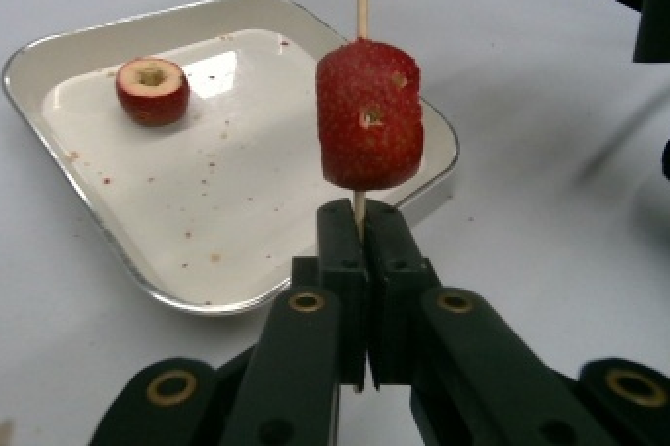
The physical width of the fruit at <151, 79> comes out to 2.8 centimeters.
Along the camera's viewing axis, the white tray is 16.6 centimeters out.
